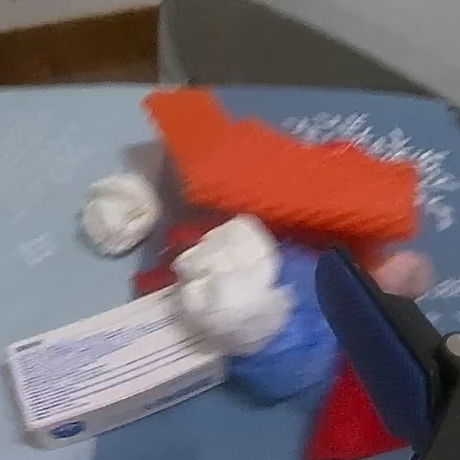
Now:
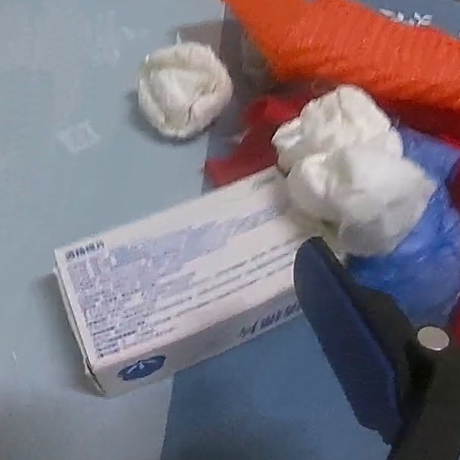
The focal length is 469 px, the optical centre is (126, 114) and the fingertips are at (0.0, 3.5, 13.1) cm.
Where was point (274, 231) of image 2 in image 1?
[168, 334]
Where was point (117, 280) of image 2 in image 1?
[51, 368]
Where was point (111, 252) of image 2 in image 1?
[48, 347]
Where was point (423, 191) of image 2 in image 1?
[283, 307]
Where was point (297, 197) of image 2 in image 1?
[184, 311]
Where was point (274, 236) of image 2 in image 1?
[168, 338]
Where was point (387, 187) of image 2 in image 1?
[247, 306]
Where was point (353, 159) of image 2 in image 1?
[222, 285]
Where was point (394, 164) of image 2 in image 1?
[256, 288]
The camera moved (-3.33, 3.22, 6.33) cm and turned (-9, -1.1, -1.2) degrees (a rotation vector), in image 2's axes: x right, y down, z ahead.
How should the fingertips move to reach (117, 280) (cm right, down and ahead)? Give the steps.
Match in image 1: (51, 368)
Lens distortion: too large to triangulate
Estimated depth ≈ 16.3 cm
Right of the camera ≈ -0.3 cm
Down from the camera ≈ 6.0 cm
From the fingertips = (right, down, depth) − fingertips = (-0.3, 6.0, 16.3) − (0.0, 3.5, 13.1) = (-0.3, 2.5, 3.2) cm
If I closed now, would that point be between the fingertips? no
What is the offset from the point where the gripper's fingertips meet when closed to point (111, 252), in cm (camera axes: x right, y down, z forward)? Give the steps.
Match in image 1: (48, 347)
Lens distortion: too large to triangulate
Estimated depth ≈ 17.2 cm
Right of the camera = (x − centre x) × depth ÷ focal length = (111 − 126) × 17.2 ÷ 469 = -0.6 cm
Down from the camera = (y − centre y) × depth ÷ focal length = (252 − 114) × 17.2 ÷ 469 = 5.1 cm
From the fingertips = (right, down, depth) − fingertips = (-0.6, 5.1, 17.2) − (0.0, 3.5, 13.1) = (-0.6, 1.6, 4.1) cm
If I closed now, would that point be between the fingertips? no
